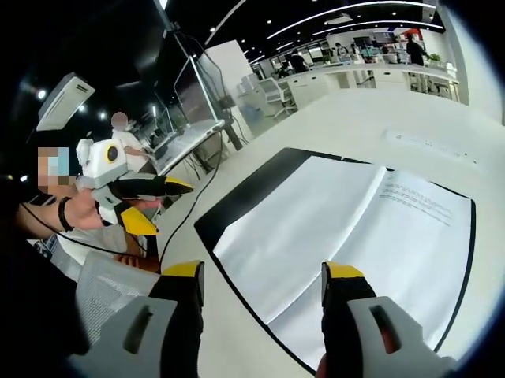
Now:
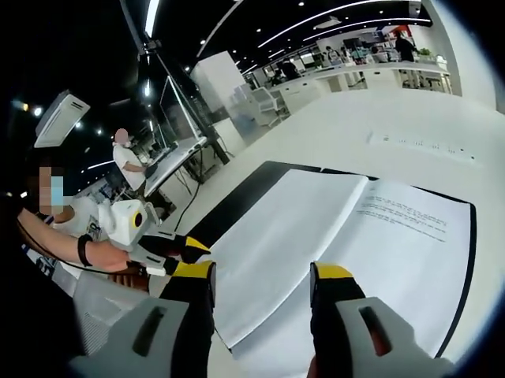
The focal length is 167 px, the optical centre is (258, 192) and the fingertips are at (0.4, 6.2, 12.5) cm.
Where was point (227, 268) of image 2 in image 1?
[250, 251]
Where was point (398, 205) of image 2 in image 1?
[413, 192]
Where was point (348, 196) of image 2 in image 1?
[369, 184]
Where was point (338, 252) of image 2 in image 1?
[362, 232]
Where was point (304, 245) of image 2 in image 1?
[329, 227]
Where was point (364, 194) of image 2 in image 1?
[384, 182]
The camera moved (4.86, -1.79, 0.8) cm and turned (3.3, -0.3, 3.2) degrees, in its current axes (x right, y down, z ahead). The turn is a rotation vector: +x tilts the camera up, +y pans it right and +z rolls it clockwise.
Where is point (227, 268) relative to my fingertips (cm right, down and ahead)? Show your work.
Match in image 1: (250, 251)
Lens distortion: too large to triangulate
Estimated depth ≈ 22.7 cm
Right of the camera ≈ -4.6 cm
Down from the camera ≈ 11.4 cm
From the fingertips = (right, down, depth) - fingertips = (-4.6, 11.4, 22.7) - (0.4, 6.2, 12.5) = (-5.0, 5.2, 10.2) cm
Would closing now pinch that exact spot? no
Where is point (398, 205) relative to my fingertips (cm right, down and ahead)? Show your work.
Match in image 1: (413, 192)
Lens distortion: too large to triangulate
Estimated depth ≈ 15.6 cm
Right of the camera ≈ 17.6 cm
Down from the camera ≈ 1.6 cm
From the fingertips = (right, down, depth) - fingertips = (17.6, 1.6, 15.6) - (0.4, 6.2, 12.5) = (17.2, -4.6, 3.1) cm
Would closing now pinch that exact spot? no
